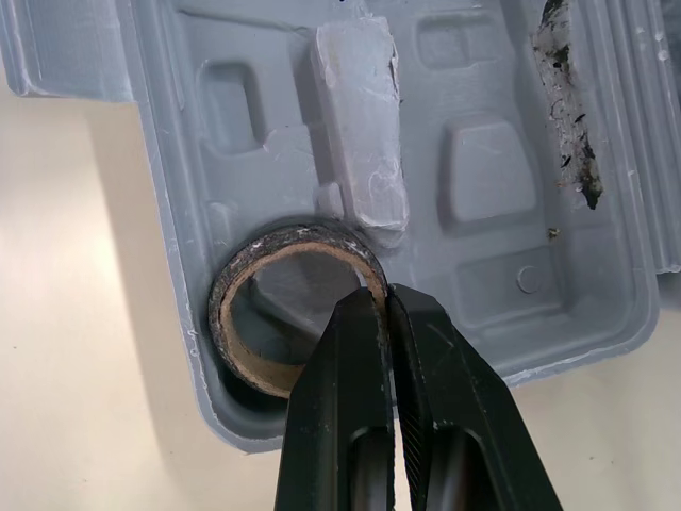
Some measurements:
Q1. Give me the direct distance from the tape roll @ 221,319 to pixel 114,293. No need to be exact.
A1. About 3cm

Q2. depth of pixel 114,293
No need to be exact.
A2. About 10cm

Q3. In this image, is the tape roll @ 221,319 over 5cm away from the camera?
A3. Yes

